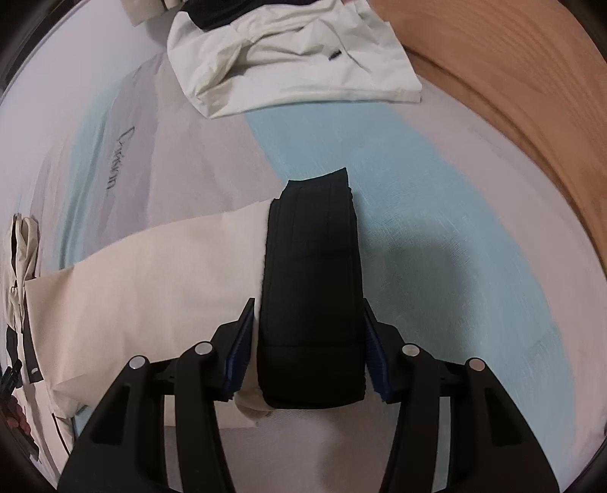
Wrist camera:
Q1. Tell me how far it is between the spot at (406, 242) and the spot at (485, 241). Report lengths in centimeters.
A1. 7.7 cm

Q2. How long would a straight line from the spot at (392, 281) to the spot at (266, 145) be? Report lengths in centimeters.
A2. 18.6 cm

Q3. Estimate the distance between the camera and the spot at (395, 380). Report lengths in centimeters.
A3. 6.4 cm

Q4. hey which is further back, the spot at (406, 242) or the spot at (366, 349)
A4. the spot at (406, 242)

